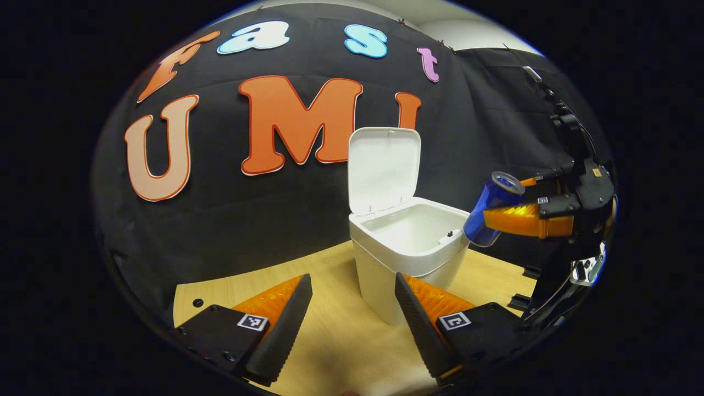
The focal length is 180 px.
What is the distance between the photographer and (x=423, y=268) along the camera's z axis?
0.727 ft

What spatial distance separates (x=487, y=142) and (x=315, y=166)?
39.56 inches

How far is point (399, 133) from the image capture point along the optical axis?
352 mm

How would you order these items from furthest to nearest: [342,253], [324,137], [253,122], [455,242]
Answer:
[342,253]
[324,137]
[253,122]
[455,242]

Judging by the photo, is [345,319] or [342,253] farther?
[342,253]

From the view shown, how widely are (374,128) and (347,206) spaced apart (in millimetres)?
390

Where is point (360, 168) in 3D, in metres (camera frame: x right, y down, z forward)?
(0.017, -0.074, 0.345)

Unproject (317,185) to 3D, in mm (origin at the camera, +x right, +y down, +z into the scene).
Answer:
(-111, -56, 547)

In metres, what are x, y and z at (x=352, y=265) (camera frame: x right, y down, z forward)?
(0.001, 0.266, 0.604)

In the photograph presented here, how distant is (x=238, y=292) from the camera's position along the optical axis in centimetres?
42.1

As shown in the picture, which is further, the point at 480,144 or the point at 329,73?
the point at 480,144

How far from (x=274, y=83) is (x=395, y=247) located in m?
0.514

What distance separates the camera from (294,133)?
0.432 m

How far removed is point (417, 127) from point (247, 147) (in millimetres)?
663

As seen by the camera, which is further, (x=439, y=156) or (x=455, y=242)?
(x=439, y=156)

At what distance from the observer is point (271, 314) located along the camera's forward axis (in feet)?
0.237

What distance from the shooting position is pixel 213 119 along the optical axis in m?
0.283

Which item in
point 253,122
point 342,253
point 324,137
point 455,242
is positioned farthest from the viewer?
point 342,253

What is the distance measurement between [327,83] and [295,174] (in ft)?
1.096

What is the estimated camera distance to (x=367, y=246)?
30.8cm

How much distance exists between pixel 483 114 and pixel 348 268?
1.193m

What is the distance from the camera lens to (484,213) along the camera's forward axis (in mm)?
195

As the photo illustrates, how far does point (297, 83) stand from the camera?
36.9cm
